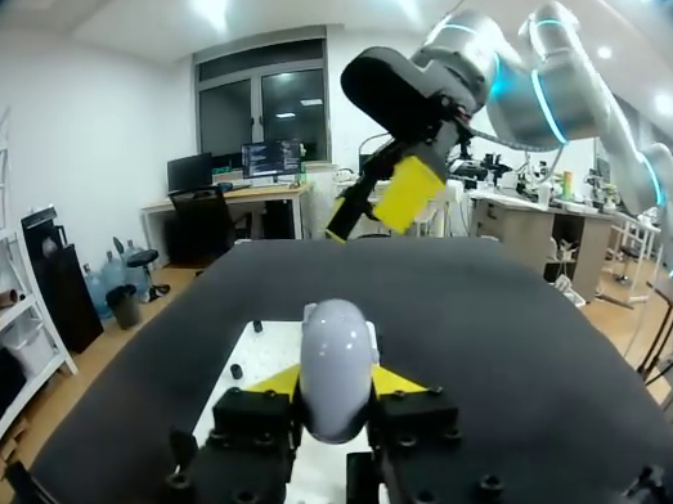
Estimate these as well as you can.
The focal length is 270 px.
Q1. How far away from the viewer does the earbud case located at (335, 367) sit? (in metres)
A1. 0.085 metres

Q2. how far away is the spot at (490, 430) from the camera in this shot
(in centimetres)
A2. 16.1 centimetres

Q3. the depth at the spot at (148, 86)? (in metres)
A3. 1.975 metres

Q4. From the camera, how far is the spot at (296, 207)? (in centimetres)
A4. 215.9 centimetres

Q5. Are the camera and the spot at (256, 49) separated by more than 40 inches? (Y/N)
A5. Y

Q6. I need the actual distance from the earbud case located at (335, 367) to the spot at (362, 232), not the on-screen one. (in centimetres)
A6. 229.9 centimetres

